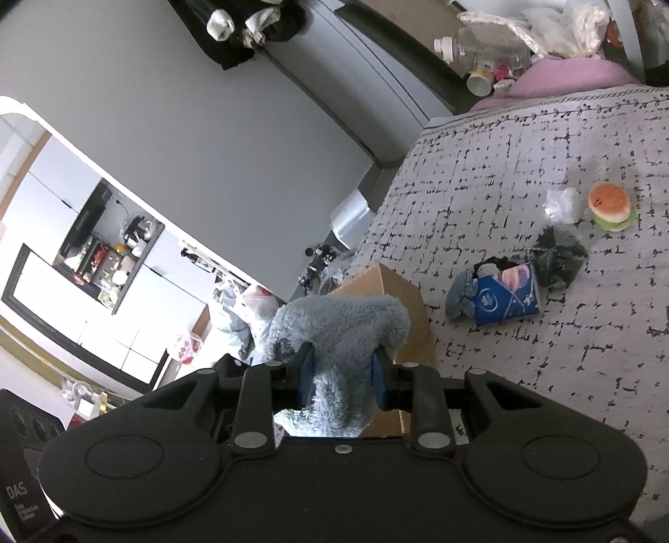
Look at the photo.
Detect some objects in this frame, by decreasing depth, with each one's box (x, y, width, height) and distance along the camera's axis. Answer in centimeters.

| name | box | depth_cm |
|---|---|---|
| clear plastic bag | [208, 281, 43, 79] | 158.7 |
| clear plastic bag | [319, 249, 38, 46] | 130.2 |
| clear plastic bottle | [434, 23, 97, 73] | 54.4 |
| cardboard box | [329, 264, 106, 172] | 36.5 |
| blue tissue pack | [473, 264, 69, 63] | 28.1 |
| white crumpled plastic | [544, 188, 39, 36] | 27.2 |

